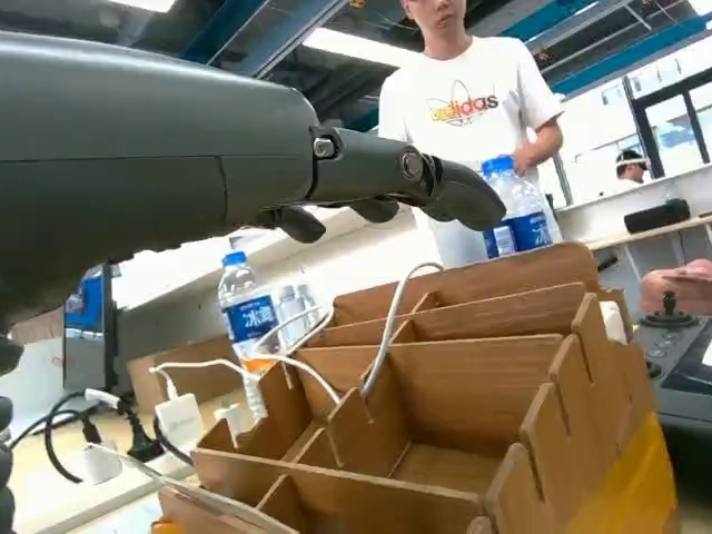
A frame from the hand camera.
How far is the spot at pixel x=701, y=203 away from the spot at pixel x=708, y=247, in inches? They're about 9.0 in apart.
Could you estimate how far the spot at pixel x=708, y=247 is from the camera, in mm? Around 2169 mm.
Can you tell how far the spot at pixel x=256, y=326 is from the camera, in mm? Roughly 589 mm from the viewpoint.
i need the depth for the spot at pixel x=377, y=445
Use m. Depth: 0.235 m.
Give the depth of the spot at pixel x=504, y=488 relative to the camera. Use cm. Looks like 13.3 cm.
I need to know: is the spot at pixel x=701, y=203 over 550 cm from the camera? No.
